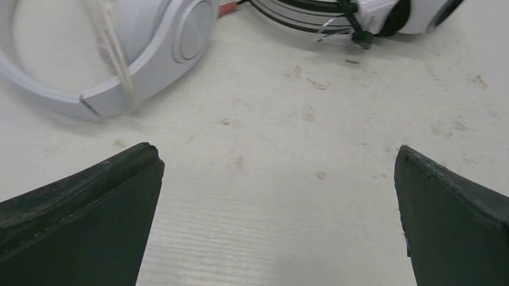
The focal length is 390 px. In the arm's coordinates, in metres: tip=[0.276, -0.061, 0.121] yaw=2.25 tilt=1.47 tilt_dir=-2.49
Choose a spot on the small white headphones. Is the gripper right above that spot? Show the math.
Small white headphones: at (158, 9)
Going straight down, the gripper lands at: (237, 231)
Gap right in the image ≈ -0.064 m
Gap up in the image ≈ 0.103 m
Image right, in the arm's axes = (cos(yaw), sin(yaw)) = (cos(2.25), sin(2.25)) = (-0.628, 0.778)
Image up, in the arm's axes = (-sin(yaw), cos(yaw)) = (-0.778, -0.628)
Move = gap right × image right + gap up × image up = -0.064 × (-0.628, 0.778) + 0.103 × (-0.778, -0.628) = (-0.040, -0.114) m
New position = tip + move = (0.276, -0.061) + (-0.040, -0.114) = (0.236, -0.175) m
Length of the move = √((-0.040)² + (-0.114)²) = 0.121 m
Lined up (within 0.02 m)? 0.121 ≥ 0.02, so no
